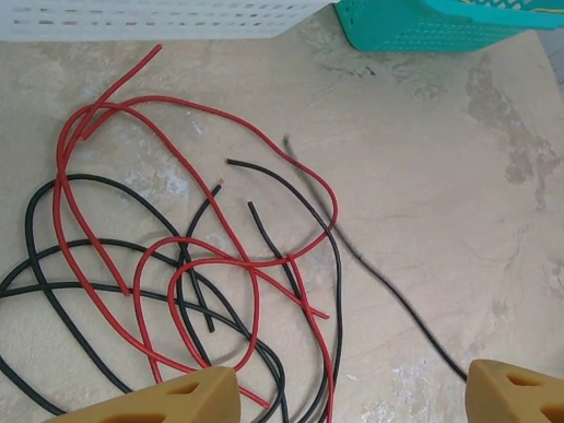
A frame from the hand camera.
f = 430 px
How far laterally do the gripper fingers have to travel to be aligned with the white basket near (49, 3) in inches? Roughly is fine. left: 6
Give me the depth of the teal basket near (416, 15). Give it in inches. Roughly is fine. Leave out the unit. 13
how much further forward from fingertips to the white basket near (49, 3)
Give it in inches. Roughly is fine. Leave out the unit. 6
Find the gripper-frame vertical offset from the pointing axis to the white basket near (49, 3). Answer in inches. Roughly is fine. up: 3
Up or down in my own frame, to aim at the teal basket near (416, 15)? up
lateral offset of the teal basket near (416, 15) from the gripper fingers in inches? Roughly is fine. right: 2
